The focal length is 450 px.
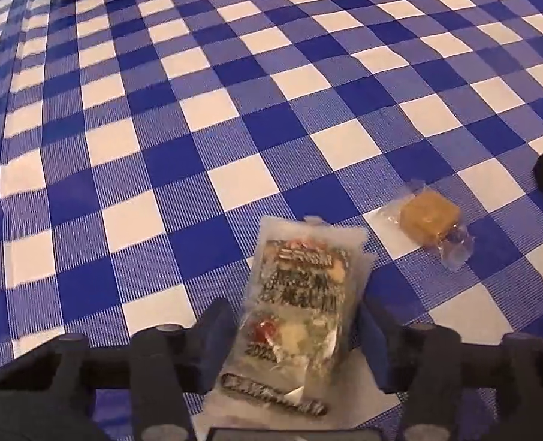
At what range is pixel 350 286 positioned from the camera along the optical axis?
0.152 metres

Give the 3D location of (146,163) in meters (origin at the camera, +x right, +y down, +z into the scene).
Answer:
(-0.064, -0.029, 0.222)

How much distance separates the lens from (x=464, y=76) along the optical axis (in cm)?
25.2

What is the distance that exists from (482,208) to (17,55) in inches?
13.87

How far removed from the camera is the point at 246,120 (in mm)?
236

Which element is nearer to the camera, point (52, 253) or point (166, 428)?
point (166, 428)

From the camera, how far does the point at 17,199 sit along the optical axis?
21.2 centimetres

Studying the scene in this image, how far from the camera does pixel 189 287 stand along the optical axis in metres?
0.181

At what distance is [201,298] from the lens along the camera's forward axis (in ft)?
0.584

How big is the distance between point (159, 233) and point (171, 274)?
0.022 meters

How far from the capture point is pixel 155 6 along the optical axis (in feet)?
1.093

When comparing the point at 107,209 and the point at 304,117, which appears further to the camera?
the point at 304,117

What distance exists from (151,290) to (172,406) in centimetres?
11.5

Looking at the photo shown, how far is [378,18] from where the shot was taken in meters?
0.294

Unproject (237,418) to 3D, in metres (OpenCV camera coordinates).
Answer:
(-0.012, 0.065, 0.137)

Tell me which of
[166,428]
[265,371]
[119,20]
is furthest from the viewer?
[119,20]

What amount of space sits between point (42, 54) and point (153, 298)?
0.797 ft
